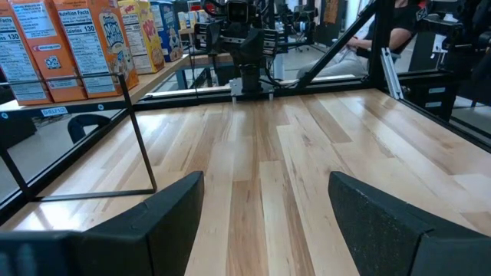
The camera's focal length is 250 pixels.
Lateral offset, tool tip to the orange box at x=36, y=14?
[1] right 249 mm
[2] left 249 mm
[2]
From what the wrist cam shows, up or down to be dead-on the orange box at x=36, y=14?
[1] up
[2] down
[1]
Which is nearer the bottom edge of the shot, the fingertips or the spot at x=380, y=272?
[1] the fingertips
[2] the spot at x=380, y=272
[2]
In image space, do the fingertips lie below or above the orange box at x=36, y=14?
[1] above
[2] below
[2]
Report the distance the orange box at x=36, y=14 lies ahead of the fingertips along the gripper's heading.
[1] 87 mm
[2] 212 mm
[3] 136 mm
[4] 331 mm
[2]
